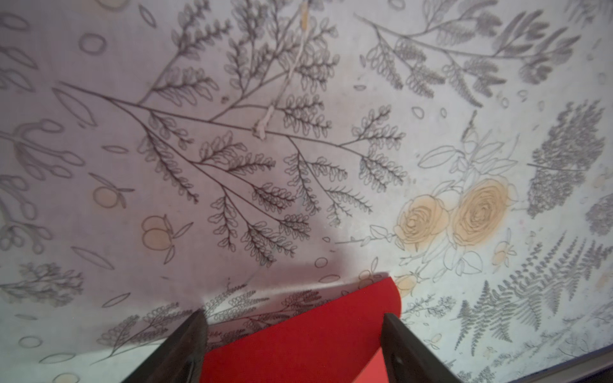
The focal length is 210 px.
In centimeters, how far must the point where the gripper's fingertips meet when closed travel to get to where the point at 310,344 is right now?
1.4

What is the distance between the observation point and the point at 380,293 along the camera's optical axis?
11.2 cm

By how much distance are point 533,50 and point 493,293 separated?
0.461 feet

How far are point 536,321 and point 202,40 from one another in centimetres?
30.1

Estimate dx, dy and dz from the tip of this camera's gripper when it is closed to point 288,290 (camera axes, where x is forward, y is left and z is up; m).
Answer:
(0.008, 0.005, 0.009)

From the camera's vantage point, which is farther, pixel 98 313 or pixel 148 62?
pixel 98 313

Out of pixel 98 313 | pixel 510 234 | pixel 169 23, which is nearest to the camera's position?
pixel 169 23

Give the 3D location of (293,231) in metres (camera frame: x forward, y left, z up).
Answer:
(0.093, 0.003, -0.014)

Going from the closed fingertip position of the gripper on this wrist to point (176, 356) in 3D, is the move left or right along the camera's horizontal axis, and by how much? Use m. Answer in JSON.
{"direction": "left", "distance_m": 0.041}

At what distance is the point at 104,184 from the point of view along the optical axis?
0.07 m

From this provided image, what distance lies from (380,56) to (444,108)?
0.04 m

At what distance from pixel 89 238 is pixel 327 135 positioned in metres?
0.09

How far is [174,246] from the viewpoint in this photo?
0.08 meters

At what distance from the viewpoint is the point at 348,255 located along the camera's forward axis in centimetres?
10.5

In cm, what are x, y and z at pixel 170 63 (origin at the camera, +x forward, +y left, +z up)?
(6.3, 3.8, 3.7)

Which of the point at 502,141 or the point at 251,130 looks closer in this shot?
the point at 251,130

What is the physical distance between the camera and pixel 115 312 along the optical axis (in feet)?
0.28

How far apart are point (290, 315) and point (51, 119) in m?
0.11

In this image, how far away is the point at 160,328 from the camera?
3.60 inches

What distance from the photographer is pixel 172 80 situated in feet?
0.21

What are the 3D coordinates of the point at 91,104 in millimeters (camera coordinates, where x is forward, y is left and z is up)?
(62, 60, 26)

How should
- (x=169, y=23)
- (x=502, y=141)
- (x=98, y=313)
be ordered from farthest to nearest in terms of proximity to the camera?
(x=502, y=141) → (x=98, y=313) → (x=169, y=23)

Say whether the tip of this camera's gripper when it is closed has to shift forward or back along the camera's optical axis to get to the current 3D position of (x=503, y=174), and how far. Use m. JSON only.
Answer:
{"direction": "forward", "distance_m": 0.019}

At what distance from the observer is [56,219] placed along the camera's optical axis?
69 mm

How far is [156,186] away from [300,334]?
0.284ft

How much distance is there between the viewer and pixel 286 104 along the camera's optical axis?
0.07 m

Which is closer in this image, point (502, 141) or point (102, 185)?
point (102, 185)
